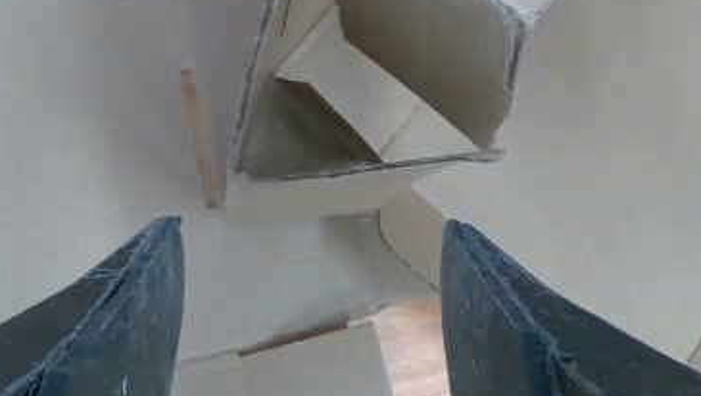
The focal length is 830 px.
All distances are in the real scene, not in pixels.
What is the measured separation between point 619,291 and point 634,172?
58mm

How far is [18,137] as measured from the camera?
33.1cm

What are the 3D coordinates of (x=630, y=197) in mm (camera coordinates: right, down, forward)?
(134, -1, 405)

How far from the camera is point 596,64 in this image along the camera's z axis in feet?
1.338

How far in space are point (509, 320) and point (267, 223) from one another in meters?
0.263

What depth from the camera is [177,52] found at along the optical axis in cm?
35.1

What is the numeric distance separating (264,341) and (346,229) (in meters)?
0.060

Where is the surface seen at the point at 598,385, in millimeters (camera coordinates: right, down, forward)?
(23, 18, 81)

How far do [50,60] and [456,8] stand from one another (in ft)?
0.716

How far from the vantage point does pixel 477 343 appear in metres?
0.119

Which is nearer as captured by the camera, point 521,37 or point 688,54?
point 521,37

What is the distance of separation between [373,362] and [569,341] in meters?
0.260

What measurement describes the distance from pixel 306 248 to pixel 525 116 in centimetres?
12.3

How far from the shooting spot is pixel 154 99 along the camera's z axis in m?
0.348

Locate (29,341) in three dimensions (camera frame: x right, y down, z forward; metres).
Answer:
(-0.035, 0.015, 0.090)

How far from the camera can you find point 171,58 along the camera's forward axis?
1.151 feet

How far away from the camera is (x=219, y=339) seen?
0.349 metres

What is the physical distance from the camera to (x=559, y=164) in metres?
0.397

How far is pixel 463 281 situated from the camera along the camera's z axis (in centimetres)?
12.9
